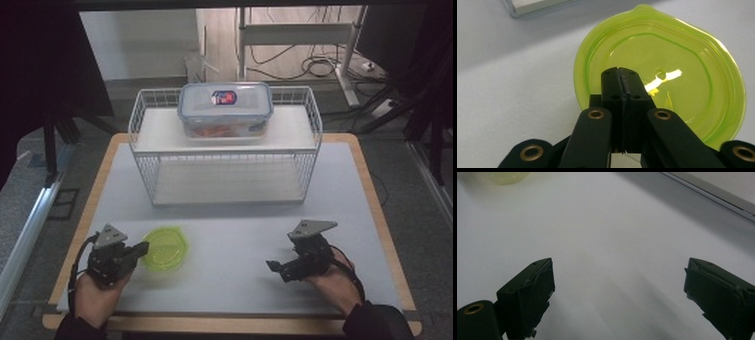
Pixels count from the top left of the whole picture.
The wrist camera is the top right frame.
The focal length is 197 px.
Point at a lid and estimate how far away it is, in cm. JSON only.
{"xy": [684, 85], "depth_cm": 17.0}
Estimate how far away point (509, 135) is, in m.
0.150
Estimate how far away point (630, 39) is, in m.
0.176
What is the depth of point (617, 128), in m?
0.088
